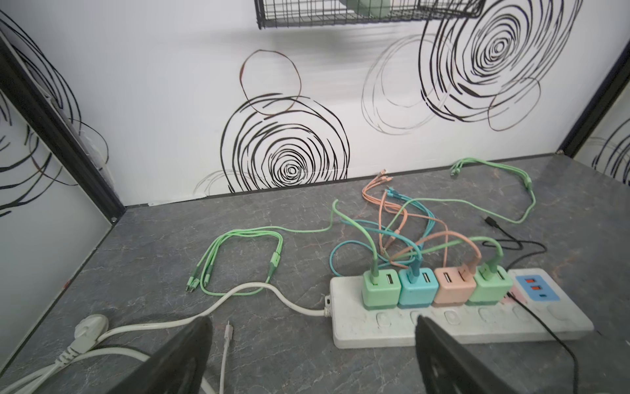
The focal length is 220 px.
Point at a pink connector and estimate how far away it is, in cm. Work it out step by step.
Location: (456, 289)
Endpoints: (454, 267), (454, 305)
Apparent size = 305 − 267 = 38 px
Real size ≈ 4.6 cm
Distance from the camera = focal length × real size ÷ apparent size = 220 × 4.6 ÷ 38 = 26.6 cm
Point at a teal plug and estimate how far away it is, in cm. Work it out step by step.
Location: (418, 292)
Endpoints: (401, 288), (438, 288)
Apparent size = 438 − 401 = 37 px
Real size ≈ 4.1 cm
Distance from the camera = focal length × real size ÷ apparent size = 220 × 4.1 ÷ 37 = 24.4 cm
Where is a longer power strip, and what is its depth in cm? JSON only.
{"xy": [502, 322], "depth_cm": 26.1}
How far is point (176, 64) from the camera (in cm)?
41.6
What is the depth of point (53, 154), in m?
0.428
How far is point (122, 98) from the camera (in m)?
0.437
